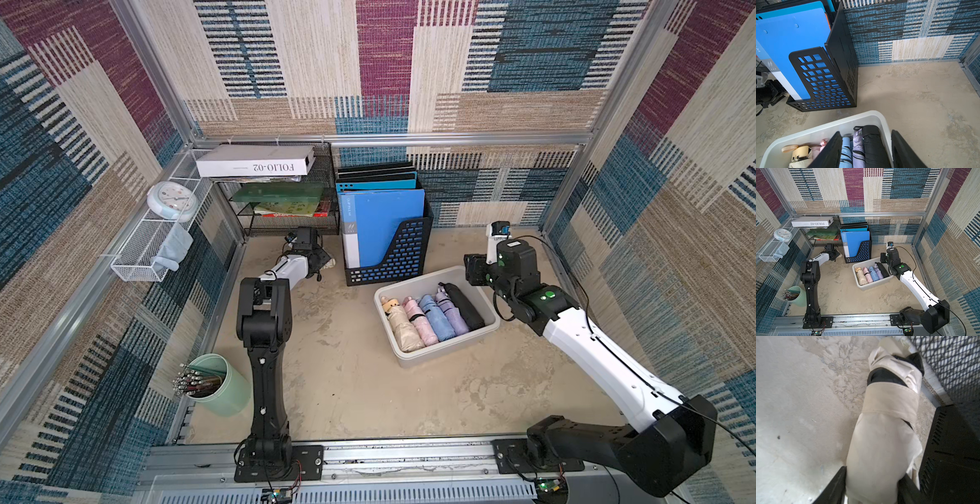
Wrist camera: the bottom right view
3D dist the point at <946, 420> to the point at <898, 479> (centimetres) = 15
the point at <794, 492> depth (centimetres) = 9
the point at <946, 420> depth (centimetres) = 15
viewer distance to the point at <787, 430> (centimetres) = 9
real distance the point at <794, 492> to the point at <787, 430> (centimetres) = 5
